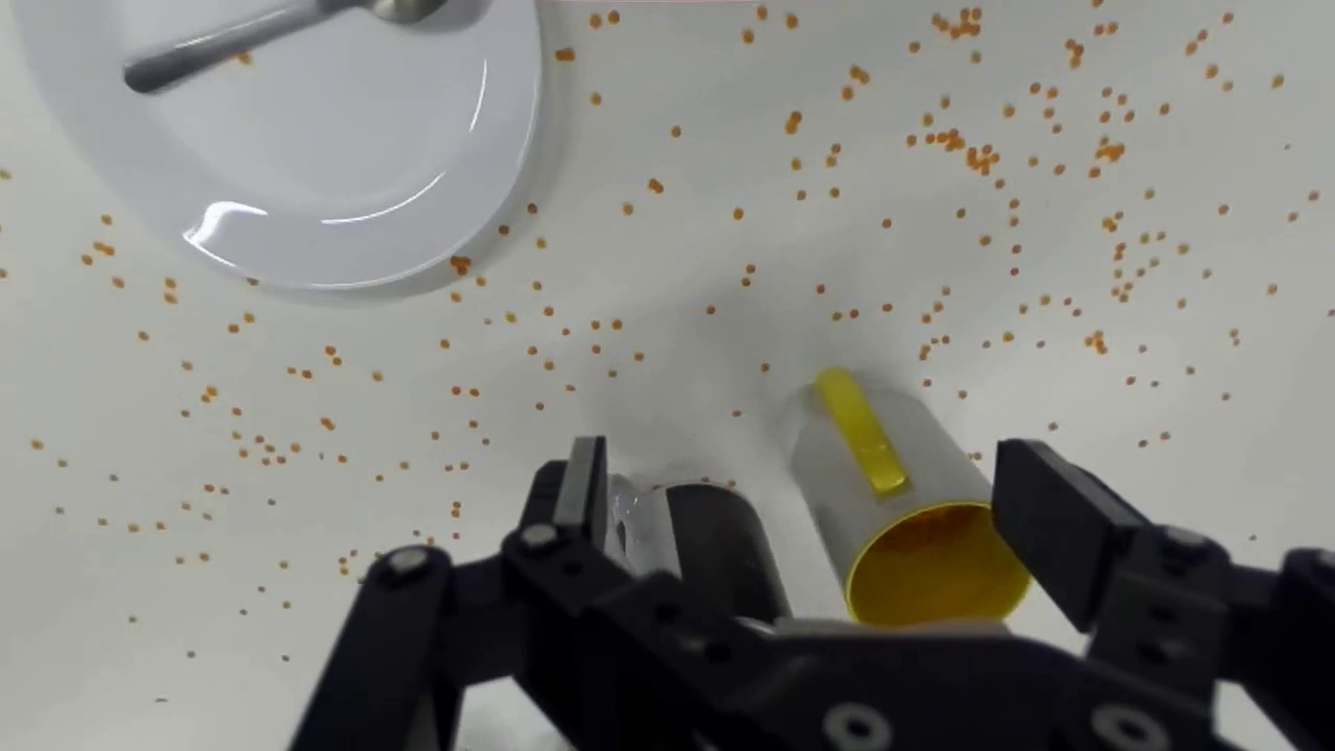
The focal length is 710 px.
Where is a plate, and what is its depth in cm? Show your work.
Location: (344, 137)
Opposite edges: (75, 145), (533, 145)
Size in pixels = 533 - 75 = 458 px
Real size: about 17.9 cm
Distance from the camera = focal length * real size / size in pixels = 710 * 17.9 / 458 = 27.7 cm
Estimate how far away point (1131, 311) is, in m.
0.356
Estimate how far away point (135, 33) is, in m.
0.272
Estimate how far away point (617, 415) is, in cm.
36.4
